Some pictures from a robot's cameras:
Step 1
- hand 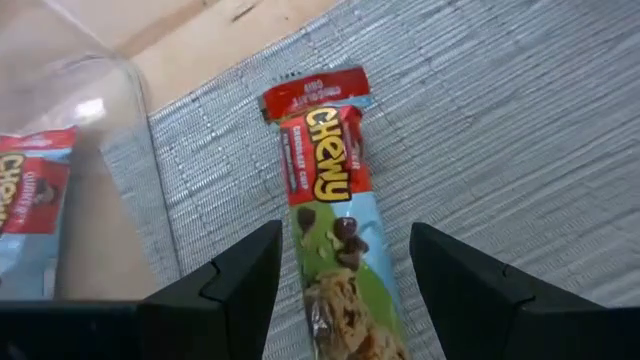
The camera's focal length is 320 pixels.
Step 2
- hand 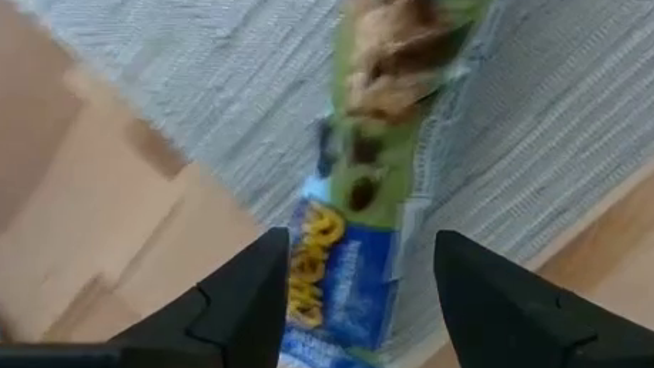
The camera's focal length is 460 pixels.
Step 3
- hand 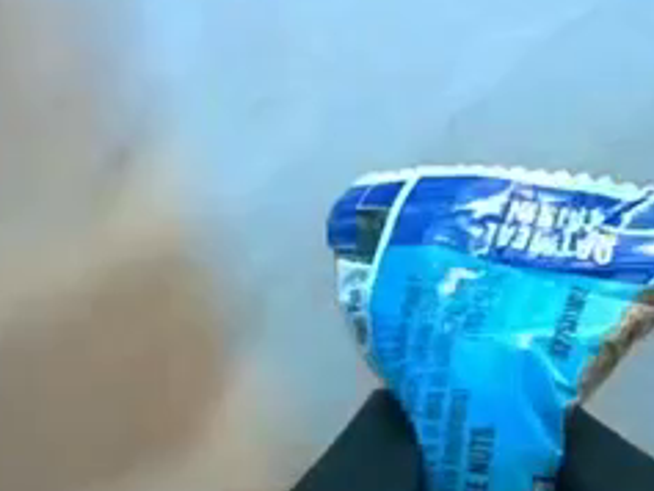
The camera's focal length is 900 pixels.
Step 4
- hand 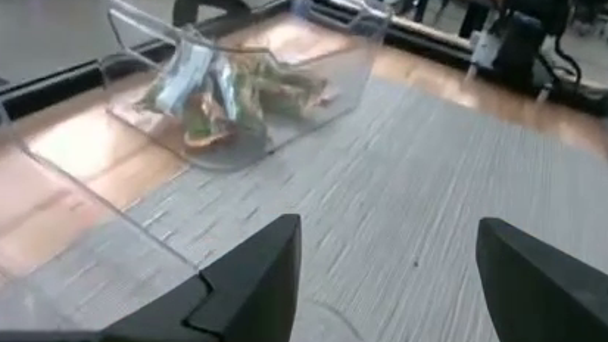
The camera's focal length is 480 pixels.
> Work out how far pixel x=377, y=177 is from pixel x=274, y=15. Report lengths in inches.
16.6 inches
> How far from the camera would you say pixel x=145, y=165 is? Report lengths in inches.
14.6 inches
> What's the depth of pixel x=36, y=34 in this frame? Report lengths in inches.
100.9 inches
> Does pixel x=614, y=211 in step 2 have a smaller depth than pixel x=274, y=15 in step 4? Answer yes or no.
yes
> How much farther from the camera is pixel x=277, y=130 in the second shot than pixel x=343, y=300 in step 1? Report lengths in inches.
1.0 inches
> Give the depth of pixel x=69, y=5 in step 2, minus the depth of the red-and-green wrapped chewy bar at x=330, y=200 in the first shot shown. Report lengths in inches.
0.9 inches
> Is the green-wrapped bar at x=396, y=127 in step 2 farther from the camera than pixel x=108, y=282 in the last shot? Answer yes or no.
no
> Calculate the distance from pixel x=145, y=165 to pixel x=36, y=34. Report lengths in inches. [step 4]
102.9 inches
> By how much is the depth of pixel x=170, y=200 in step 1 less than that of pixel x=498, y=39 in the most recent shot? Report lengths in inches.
20.4 inches
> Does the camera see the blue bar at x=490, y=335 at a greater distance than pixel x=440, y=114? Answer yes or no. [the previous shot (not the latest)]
no
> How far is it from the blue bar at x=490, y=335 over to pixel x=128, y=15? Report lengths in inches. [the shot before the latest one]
5.9 inches
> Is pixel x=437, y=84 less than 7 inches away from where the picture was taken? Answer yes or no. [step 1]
yes
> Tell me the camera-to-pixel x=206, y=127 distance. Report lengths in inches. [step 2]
5.1 inches
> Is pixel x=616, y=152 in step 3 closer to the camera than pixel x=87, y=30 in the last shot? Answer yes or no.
yes
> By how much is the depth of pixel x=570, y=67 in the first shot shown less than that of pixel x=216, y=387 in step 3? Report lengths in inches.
2.8 inches
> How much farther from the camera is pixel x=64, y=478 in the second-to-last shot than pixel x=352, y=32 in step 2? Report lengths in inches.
3.2 inches
